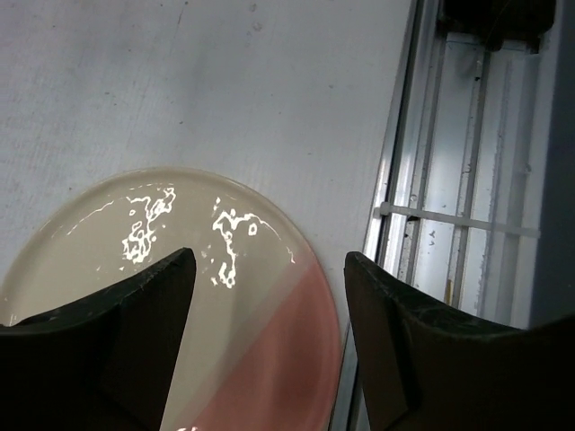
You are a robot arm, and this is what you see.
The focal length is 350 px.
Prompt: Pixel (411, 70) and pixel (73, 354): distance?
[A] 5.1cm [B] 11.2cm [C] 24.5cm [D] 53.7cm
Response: C

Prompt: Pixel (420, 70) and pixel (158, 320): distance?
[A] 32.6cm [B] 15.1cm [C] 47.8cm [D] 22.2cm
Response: D

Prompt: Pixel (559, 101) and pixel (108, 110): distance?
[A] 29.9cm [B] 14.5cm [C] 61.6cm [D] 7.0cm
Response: A

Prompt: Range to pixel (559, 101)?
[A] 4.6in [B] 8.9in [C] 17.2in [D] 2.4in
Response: B

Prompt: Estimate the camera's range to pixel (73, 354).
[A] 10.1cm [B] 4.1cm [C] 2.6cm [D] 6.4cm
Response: D

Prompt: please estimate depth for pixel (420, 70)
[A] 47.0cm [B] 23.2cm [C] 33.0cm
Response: B

